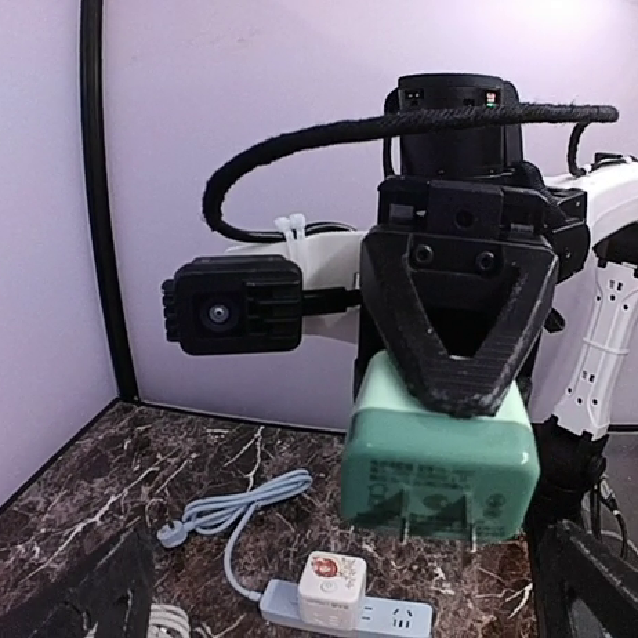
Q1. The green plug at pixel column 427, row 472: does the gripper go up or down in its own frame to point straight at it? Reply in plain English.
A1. It's up in the gripper's frame.

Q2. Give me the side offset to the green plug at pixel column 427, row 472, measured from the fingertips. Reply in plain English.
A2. Just about 1.4 cm to the right.

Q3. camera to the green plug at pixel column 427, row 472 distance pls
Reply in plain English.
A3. Its depth is about 8.8 cm.

